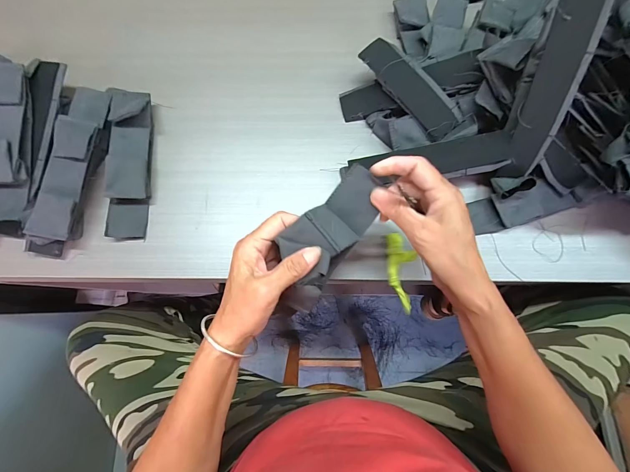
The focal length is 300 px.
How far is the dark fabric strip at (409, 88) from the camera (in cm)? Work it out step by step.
Edge pixels: (368, 44), (453, 128)
Real span: about 14.9 cm
Span in pixels = sqrt((453 - 368)^2 + (128 - 44)^2) = 120 px
Distance from the camera = focal length * real span / span in pixels = 300 * 14.9 / 120 = 37.2 cm
